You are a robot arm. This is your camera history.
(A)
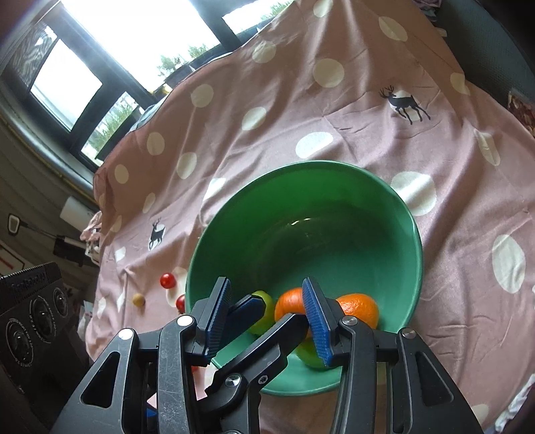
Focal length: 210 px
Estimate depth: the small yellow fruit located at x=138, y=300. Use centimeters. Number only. 34.0
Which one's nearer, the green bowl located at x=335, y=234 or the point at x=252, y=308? point at x=252, y=308
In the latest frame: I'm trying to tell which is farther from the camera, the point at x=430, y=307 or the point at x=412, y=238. point at x=430, y=307
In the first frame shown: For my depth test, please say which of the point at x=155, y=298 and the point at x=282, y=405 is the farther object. point at x=155, y=298
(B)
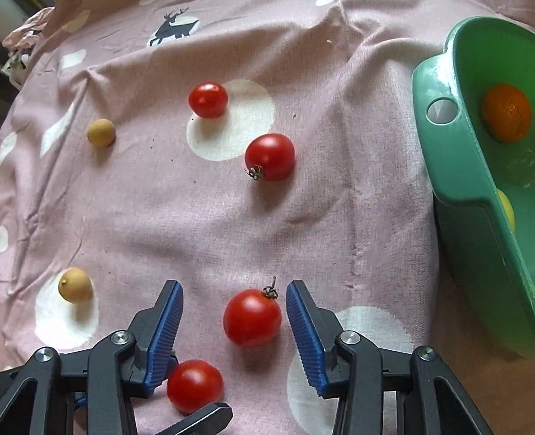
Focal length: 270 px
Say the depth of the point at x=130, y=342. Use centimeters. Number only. 6.9
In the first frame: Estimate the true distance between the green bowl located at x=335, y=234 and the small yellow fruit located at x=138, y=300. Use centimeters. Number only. 38.1
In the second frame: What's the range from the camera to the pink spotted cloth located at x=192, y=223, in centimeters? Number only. 16.7
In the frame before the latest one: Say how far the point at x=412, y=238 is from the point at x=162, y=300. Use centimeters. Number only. 37.9
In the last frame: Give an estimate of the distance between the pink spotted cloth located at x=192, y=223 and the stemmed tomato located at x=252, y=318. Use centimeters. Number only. 7.6
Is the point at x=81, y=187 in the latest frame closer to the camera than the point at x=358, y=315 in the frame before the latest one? no
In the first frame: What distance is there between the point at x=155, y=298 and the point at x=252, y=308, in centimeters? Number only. 31.3
